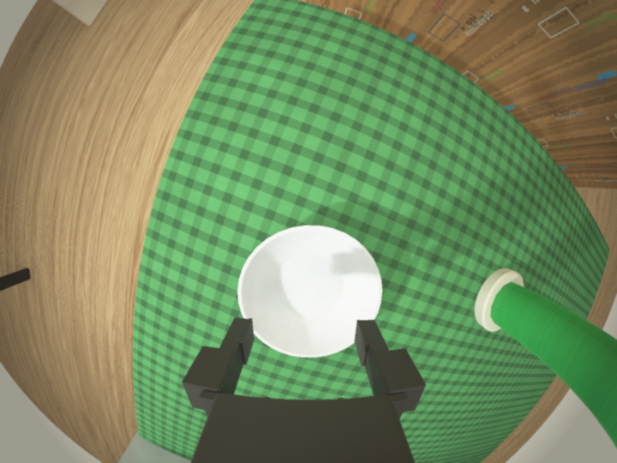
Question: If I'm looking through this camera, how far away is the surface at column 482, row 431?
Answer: About 0.318 meters.

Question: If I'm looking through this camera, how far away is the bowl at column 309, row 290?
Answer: About 0.244 meters.

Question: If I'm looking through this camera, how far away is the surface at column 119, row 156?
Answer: About 0.881 meters.

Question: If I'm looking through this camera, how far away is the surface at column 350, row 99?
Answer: About 0.221 meters.

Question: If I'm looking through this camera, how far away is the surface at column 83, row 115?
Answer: About 0.828 meters.

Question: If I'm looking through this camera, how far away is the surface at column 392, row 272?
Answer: About 0.248 meters.

